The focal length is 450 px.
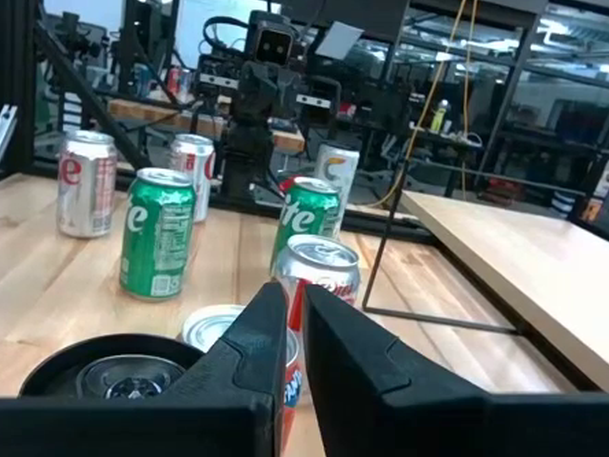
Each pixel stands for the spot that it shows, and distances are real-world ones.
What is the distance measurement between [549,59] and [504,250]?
5.326 metres

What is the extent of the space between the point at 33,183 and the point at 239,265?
0.381m

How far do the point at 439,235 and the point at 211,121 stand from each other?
160.5cm

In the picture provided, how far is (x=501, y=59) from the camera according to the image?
471.4cm

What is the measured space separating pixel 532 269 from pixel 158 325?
0.305 metres

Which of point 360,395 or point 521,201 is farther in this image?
point 521,201

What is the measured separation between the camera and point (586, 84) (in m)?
4.851

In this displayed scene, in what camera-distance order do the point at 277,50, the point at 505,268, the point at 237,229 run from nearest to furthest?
the point at 505,268 < the point at 277,50 < the point at 237,229

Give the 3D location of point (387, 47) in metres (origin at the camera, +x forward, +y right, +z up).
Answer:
(4.544, 0.813, 1.802)

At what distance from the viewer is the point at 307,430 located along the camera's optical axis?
0.325 meters

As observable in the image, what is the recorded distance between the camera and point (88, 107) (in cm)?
68.5

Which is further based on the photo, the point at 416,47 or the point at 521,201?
the point at 521,201

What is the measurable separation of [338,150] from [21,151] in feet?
1.684

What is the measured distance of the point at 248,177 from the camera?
750mm

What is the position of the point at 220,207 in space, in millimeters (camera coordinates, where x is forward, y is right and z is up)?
(752, -145, 35)

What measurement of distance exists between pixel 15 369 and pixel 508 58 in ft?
17.298

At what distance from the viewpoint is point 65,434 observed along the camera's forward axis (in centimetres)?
3.3

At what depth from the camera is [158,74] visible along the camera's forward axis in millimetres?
2047

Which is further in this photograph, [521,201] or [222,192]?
[521,201]

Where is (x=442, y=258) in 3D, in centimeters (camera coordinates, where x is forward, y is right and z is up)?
(77.4, 22.9, -5.1)

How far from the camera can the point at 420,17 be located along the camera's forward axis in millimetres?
4603

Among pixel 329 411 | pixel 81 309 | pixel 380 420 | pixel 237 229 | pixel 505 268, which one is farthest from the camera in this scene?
pixel 237 229

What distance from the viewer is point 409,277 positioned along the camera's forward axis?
0.656 m
